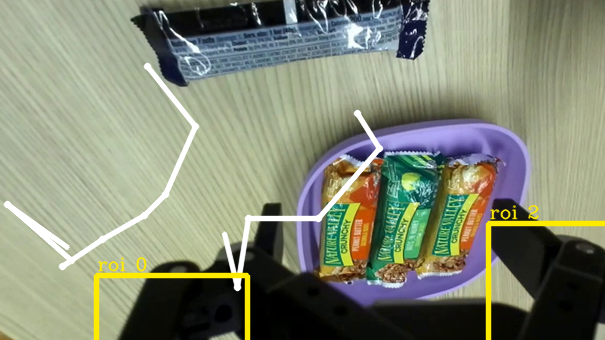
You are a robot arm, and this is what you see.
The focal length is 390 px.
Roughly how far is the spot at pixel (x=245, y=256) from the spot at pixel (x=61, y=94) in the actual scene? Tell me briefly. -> ~0.194m
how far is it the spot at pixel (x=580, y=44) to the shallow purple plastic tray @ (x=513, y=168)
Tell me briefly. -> 0.096m
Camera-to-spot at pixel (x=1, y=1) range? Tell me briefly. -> The spot at pixel (x=1, y=1) sits about 0.211m away.
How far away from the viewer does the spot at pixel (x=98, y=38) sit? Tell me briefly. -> Estimated at 0.227m.
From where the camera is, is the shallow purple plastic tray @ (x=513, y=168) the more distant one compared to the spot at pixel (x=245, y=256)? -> Yes.
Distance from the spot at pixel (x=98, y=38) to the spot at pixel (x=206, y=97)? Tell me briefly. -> ~0.067m
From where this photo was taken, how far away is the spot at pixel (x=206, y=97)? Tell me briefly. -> The camera is 0.255m from the spot at pixel (x=206, y=97).
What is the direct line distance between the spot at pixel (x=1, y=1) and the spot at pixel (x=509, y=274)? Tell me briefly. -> Looks like 0.472m.
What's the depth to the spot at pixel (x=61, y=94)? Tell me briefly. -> It's roughly 0.241m from the lens.
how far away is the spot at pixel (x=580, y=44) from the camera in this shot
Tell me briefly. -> 0.269m, roughly.
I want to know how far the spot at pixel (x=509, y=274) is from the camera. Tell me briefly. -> About 0.408m from the camera.
